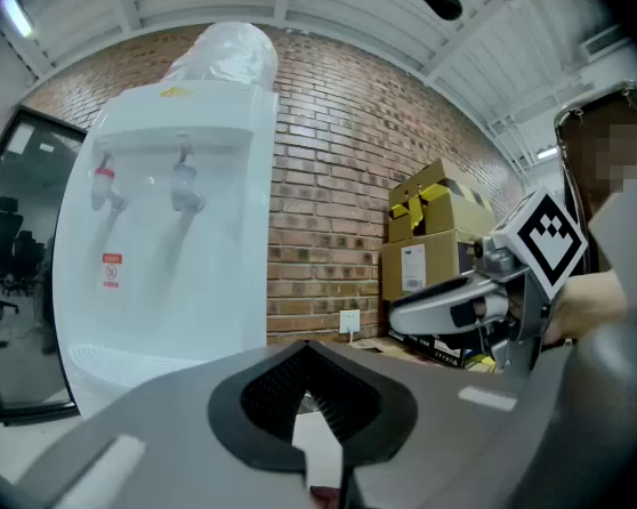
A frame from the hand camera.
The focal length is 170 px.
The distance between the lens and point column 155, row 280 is 0.150 m.
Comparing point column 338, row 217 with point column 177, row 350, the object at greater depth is point column 338, row 217.
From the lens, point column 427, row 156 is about 0.929 m away.
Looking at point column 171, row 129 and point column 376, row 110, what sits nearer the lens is point column 171, row 129.
